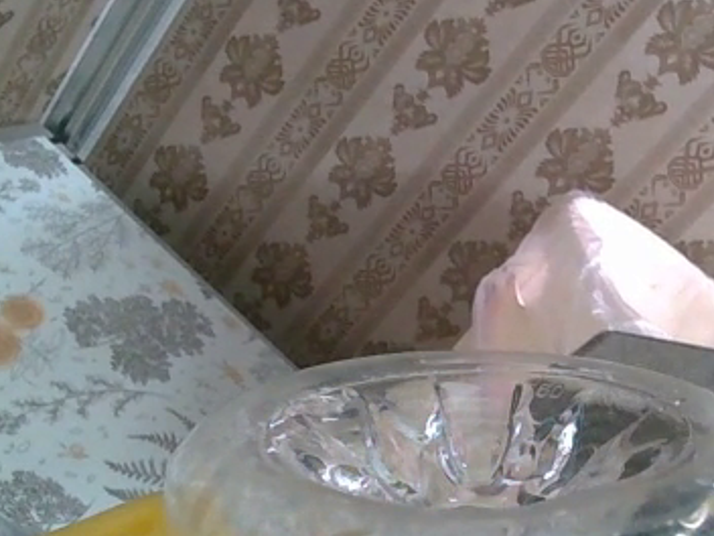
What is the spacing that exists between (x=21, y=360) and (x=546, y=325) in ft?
1.138

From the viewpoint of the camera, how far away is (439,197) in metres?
0.708

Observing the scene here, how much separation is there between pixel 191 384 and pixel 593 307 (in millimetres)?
344

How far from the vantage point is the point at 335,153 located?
734 millimetres

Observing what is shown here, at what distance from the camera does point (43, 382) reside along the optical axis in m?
0.546

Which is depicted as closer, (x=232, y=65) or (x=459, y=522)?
(x=459, y=522)

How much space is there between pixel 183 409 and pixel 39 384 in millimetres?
104

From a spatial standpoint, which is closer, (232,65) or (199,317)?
(199,317)

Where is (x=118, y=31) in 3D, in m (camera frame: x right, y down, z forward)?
(-0.221, -0.222, 0.758)

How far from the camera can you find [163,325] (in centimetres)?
65.8

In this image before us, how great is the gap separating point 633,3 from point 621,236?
19.4cm

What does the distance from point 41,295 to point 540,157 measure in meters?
0.406

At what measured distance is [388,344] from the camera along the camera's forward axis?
0.765 m

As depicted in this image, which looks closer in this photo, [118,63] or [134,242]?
[134,242]

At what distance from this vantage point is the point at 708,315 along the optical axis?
0.593 m

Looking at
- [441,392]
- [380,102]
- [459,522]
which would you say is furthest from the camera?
[380,102]

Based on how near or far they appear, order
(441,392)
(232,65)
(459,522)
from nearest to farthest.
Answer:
1. (459,522)
2. (441,392)
3. (232,65)

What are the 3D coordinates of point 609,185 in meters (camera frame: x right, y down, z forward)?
(0.214, -0.070, 0.648)

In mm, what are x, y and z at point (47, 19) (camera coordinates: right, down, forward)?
(-261, -212, 694)

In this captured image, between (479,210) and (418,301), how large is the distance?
0.351ft

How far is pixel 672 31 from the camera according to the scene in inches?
23.57

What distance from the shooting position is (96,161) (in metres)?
0.836

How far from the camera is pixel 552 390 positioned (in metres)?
0.108
